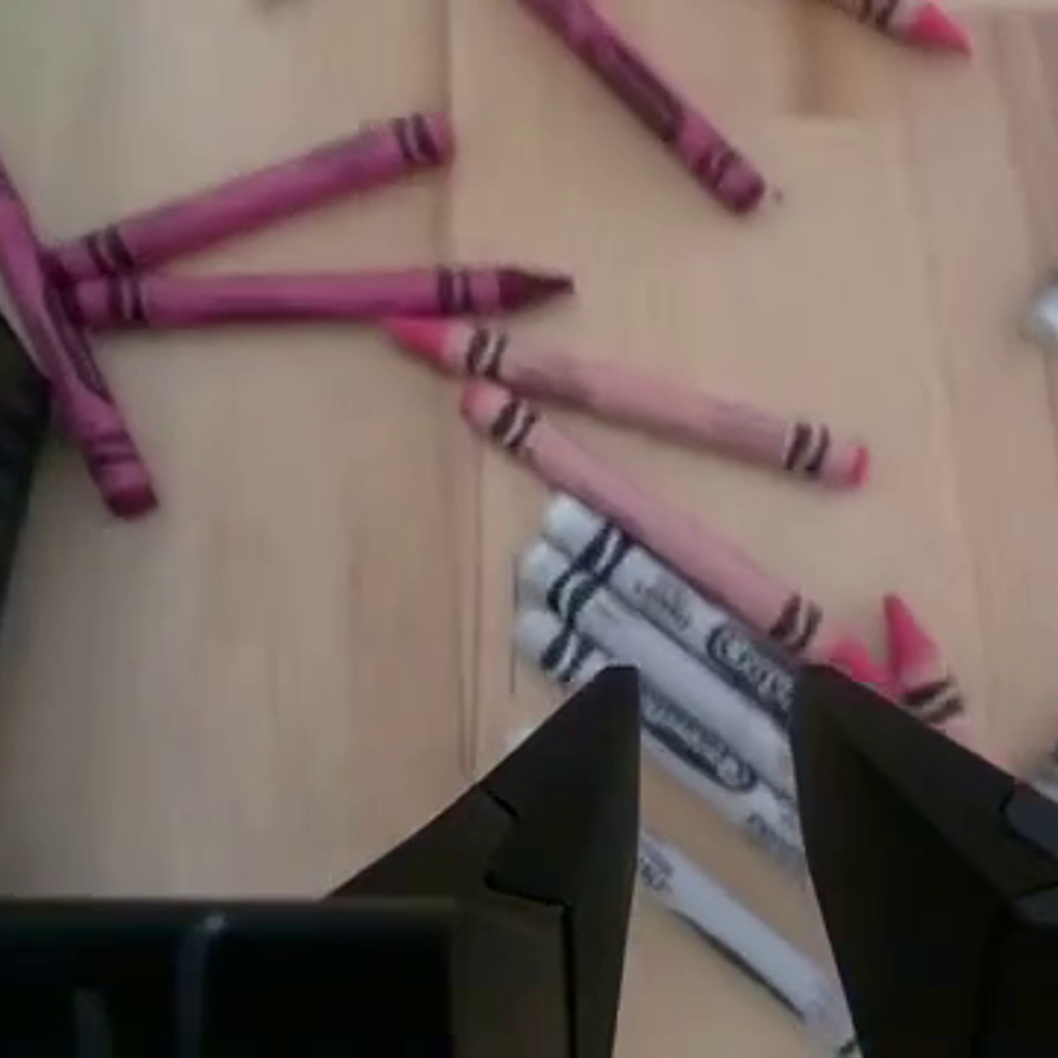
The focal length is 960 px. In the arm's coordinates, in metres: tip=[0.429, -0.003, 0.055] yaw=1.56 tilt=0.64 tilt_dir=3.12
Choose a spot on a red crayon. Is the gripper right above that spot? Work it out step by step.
Red crayon: at (409, 145)
Spot straight below the gripper: (697, 730)
Error right in the image ≈ -0.055 m
Error up in the image ≈ 0.110 m
Image right, in the arm's axes = (cos(yaw), sin(yaw)) = (cos(1.56), sin(1.56)) = (0.011, 1.000)
Image up, in the arm's axes = (-sin(yaw), cos(yaw)) = (-1.000, 0.011)
Move = error right · image right + error up · image up = -0.055 · (0.011, 1.000) + 0.110 · (-1.000, 0.011) = (-0.111, -0.054) m
Goal = tip + move = (0.429, -0.003) + (-0.111, -0.054) = (0.318, -0.057) m
Length of the move = √((-0.111)² + (-0.054)²) = 0.123 m
Lined up (within 0.02 m)? 0.123 ≥ 0.02, so no
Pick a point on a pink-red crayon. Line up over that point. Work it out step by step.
Pink-red crayon: at (794, 445)
Spot straight below the gripper: (697, 730)
Error right in the image ≈ 0.017 m
Error up in the image ≈ 0.050 m
Image right, in the arm's axes = (cos(yaw), sin(yaw)) = (cos(1.56), sin(1.56)) = (0.011, 1.000)
Image up, in the arm's axes = (-sin(yaw), cos(yaw)) = (-1.000, 0.011)
Move = error right · image right + error up · image up = 0.017 · (0.011, 1.000) + 0.050 · (-1.000, 0.011) = (-0.050, 0.018) m
Goal = tip + move = (0.429, -0.003) + (-0.050, 0.018) = (0.379, 0.015) m
Length of the move = √((-0.050)² + 0.018²) = 0.053 m
Lined up already (within 0.02 m)? 0.053 ≥ 0.02, so no
